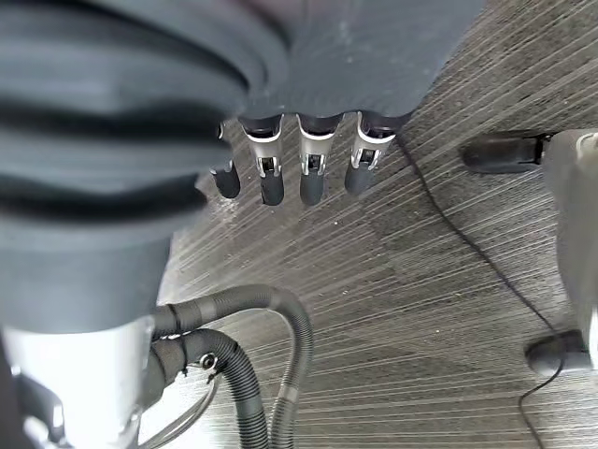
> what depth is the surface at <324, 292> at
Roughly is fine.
~78cm
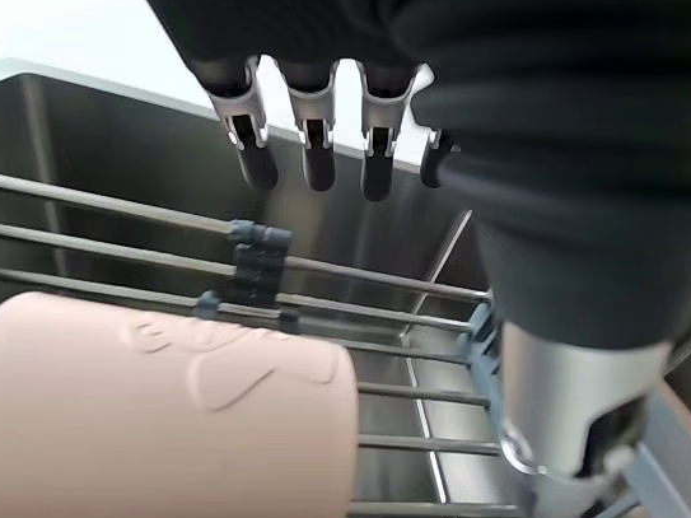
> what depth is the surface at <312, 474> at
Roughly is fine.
~12cm
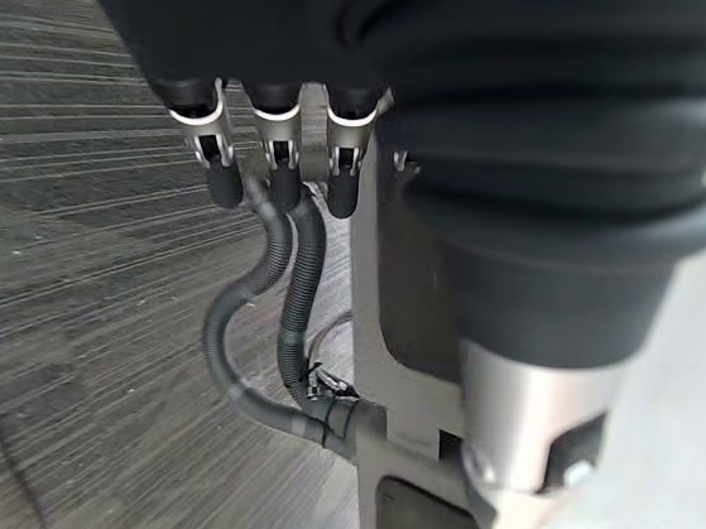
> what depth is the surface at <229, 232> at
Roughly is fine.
~89cm
